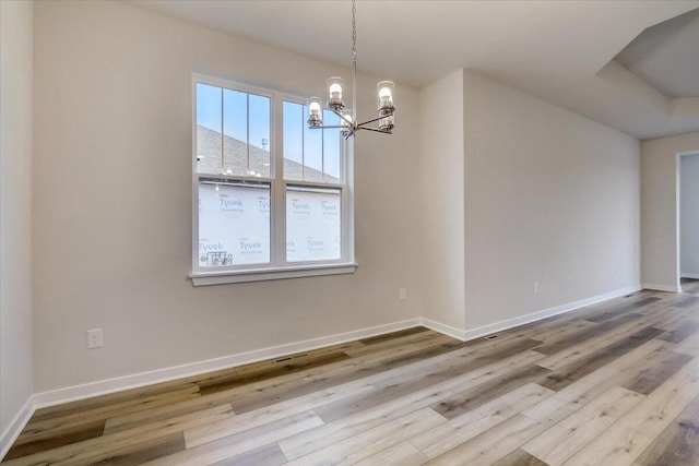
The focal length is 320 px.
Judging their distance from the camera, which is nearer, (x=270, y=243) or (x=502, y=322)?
(x=270, y=243)

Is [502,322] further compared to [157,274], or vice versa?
[502,322]

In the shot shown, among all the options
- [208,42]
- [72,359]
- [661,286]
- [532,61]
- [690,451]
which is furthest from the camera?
[661,286]

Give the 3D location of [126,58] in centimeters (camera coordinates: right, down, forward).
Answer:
(-162, -127, 231)

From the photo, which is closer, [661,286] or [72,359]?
[72,359]

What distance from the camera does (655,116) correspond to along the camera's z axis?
179 inches

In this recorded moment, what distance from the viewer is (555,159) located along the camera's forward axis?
163 inches

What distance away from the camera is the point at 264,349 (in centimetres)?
282

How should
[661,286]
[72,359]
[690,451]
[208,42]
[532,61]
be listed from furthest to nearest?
1. [661,286]
2. [532,61]
3. [208,42]
4. [72,359]
5. [690,451]

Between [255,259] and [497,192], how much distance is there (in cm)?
267

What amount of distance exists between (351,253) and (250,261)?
1.00 meters

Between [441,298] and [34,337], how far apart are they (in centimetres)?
340

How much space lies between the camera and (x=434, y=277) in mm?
3621

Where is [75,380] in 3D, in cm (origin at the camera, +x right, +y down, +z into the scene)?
(-187, 101, 217)

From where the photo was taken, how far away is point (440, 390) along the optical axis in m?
2.27

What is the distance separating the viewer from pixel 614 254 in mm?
5102

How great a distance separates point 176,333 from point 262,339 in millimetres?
693

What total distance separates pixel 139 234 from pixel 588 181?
555 centimetres

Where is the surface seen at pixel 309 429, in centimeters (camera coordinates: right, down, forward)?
(-23, 114, 185)

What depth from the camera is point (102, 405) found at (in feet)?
6.89

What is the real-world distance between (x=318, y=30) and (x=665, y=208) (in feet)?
21.5

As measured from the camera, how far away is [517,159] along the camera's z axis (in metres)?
3.71

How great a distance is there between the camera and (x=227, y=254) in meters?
2.76
